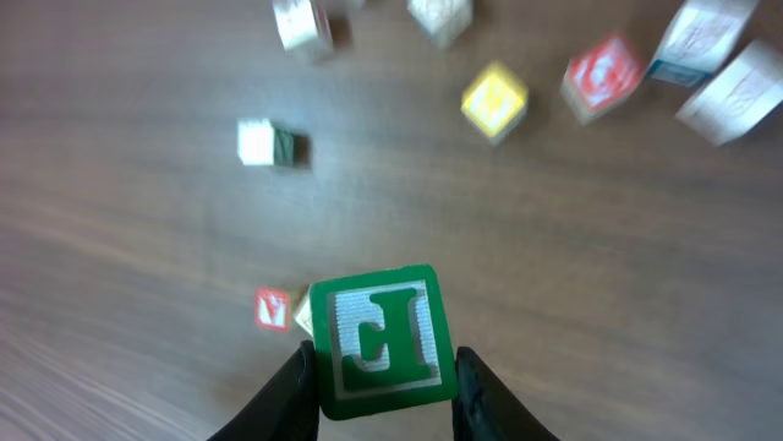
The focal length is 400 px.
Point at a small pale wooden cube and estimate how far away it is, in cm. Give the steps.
Pixel: (306, 30)
Edges: (281, 33), (327, 22)
Span in pixels = √((327 - 281)² + (33 - 22)²) = 47 px
Real span ≈ 3.7 cm
Depth = focal length × real span / span in pixels = 400 × 3.7 / 47 = 31.5 cm
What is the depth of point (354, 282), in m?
0.09
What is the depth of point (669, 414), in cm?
24.6
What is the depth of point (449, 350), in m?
0.09
